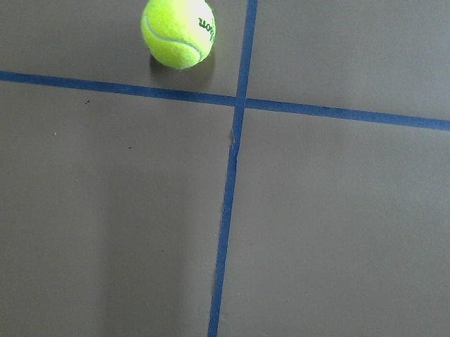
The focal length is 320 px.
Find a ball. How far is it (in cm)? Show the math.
Location: (177, 27)
Edges: (142, 34), (214, 34)
Apparent size = 214 - 142 = 72 px
Physical size: about 6.4 cm
Distance from the camera = focal length * physical size / apparent size = 320 * 6.4 / 72 = 28.4 cm
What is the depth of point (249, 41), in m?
0.33
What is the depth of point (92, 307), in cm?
35.3
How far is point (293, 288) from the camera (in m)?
0.35
